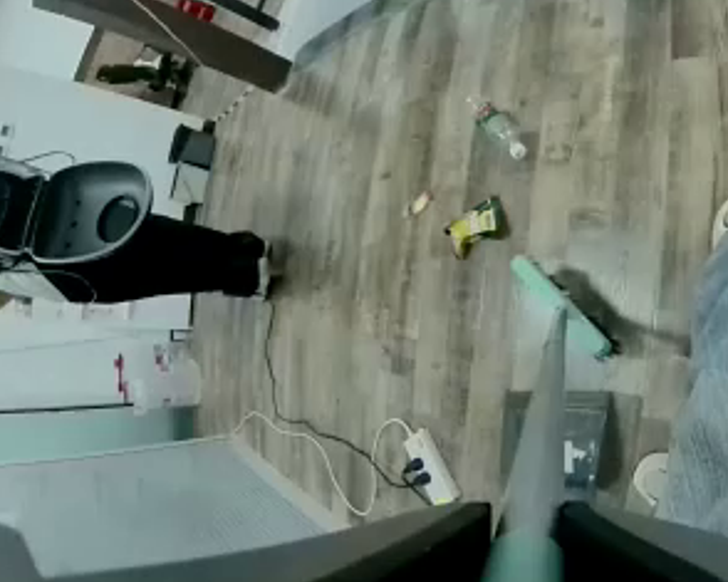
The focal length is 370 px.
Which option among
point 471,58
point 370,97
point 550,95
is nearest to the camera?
point 550,95

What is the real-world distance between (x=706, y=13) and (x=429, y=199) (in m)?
0.803

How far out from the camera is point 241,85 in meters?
2.663

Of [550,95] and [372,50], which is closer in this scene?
[550,95]

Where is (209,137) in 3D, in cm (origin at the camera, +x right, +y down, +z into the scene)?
(-117.6, -109.3, 284.6)

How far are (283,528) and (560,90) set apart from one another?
1.611 m

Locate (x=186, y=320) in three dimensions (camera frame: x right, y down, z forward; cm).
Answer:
(-126.3, 18.9, 281.1)

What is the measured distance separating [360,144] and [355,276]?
1.493 feet

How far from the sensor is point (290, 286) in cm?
160.0

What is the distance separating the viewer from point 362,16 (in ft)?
4.907

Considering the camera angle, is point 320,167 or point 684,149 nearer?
point 684,149

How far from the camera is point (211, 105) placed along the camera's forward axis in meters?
3.318

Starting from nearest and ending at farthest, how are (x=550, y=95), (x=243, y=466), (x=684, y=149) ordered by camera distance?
1. (x=684, y=149)
2. (x=550, y=95)
3. (x=243, y=466)

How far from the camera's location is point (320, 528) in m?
1.296

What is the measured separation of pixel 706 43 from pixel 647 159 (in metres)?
0.294

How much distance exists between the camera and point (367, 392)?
116.1cm

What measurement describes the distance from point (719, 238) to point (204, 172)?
3.096 meters

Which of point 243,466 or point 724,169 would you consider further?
point 243,466

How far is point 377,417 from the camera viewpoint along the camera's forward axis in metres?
1.116

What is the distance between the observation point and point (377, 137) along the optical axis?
1.246m

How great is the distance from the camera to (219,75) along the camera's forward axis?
3.369m

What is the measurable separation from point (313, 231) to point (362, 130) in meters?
0.411

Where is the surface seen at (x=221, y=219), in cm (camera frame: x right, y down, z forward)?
(-88.4, -43.4, 245.9)
